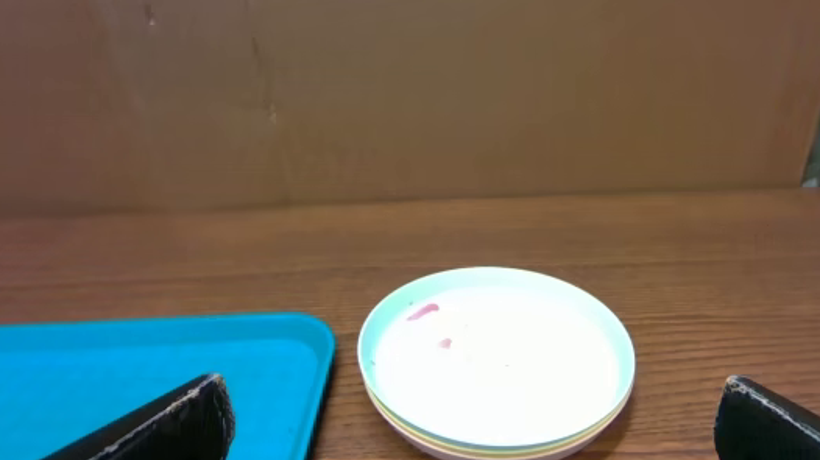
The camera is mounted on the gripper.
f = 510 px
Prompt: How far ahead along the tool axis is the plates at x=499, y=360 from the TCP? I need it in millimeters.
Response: around 207mm

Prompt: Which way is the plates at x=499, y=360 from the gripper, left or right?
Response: right

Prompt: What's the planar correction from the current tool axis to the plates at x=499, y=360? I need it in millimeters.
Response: 19mm right; 167mm down

